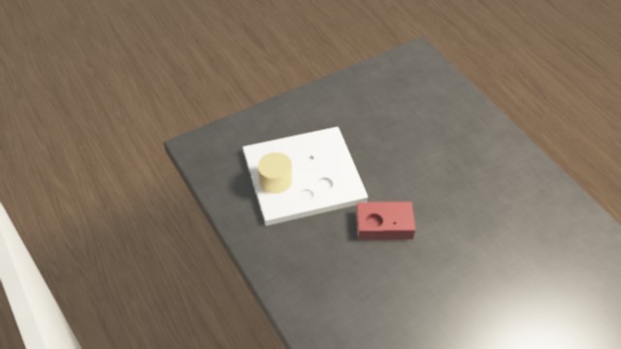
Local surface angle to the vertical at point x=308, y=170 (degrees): 90°
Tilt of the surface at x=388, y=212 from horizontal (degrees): 0°
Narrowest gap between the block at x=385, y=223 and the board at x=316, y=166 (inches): 0.5 inches
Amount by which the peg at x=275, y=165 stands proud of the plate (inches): 1.6 inches
